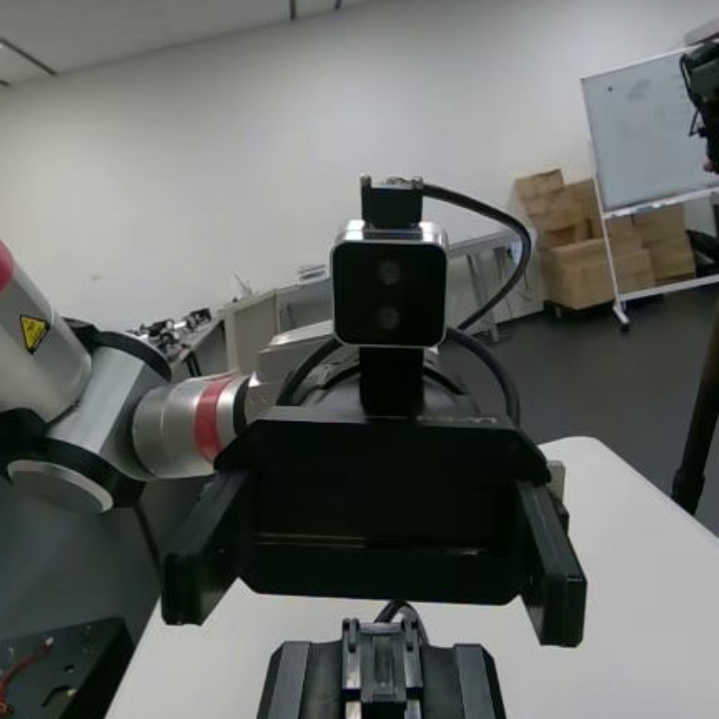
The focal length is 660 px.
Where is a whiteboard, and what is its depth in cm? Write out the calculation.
Pixel: (639, 128)
Edges: (627, 67), (663, 198)
Apparent span = sqrt((663 - 627)^2 + (198 - 67)^2) = 136 px
Actual span: about 83.6 cm
Distance from the camera = focal length * actual span / apparent span = 660 * 83.6 / 136 = 405.7 cm
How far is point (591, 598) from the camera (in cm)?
70.7
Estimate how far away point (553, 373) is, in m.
3.832
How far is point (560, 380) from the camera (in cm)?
371.0
